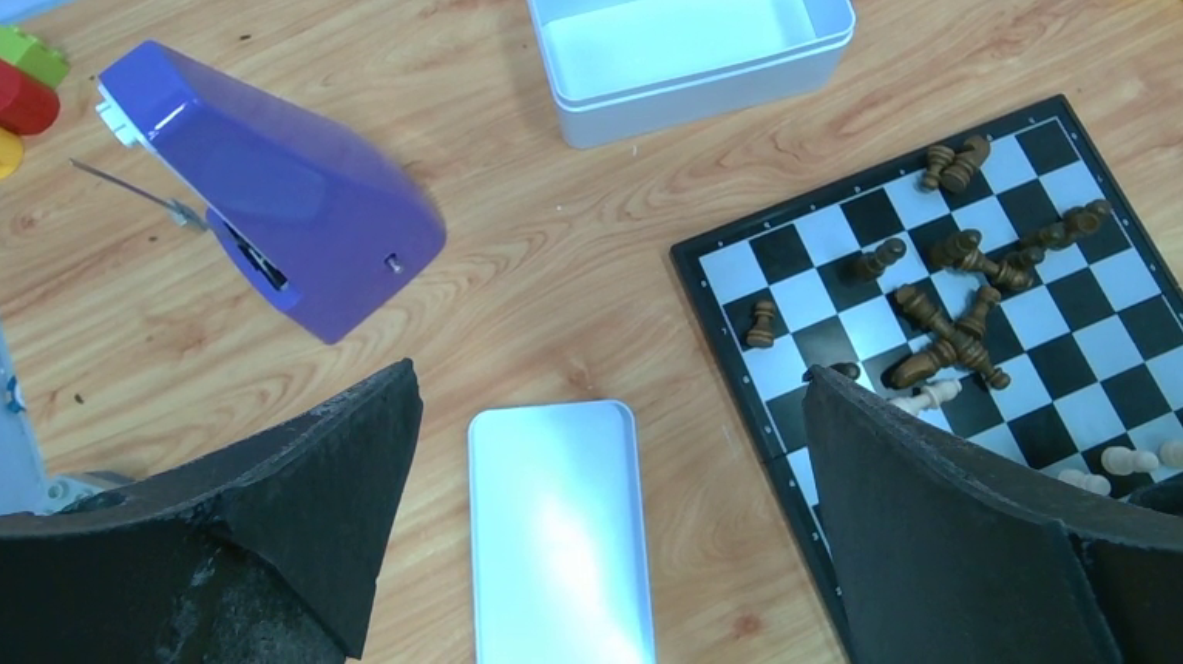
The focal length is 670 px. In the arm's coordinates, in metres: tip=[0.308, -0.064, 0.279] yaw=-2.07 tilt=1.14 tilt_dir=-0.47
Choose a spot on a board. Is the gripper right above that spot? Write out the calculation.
Board: pixel (1103, 348)
Going straight down, the gripper lands at: (634, 437)
Gap right in the picture: about 0.283 m
Gap up in the picture: about 0.054 m
Picture right, in the arm's axes = (cos(yaw), sin(yaw)) = (cos(-2.07), sin(-2.07)) = (-0.479, -0.878)
Picture up, in the arm's axes = (-sin(yaw), cos(yaw)) = (0.878, -0.479)
Move = gap right * picture right + gap up * picture up = 0.283 * (-0.479, -0.878) + 0.054 * (0.878, -0.479) = (-0.088, -0.274) m
New position = tip + move = (0.308, -0.064) + (-0.088, -0.274) = (0.220, -0.338) m
Distance to move = sqrt((-0.088)^2 + (-0.274)^2) = 0.288 m
Lined up (within 0.02 m)? 0.288 >= 0.02, so no
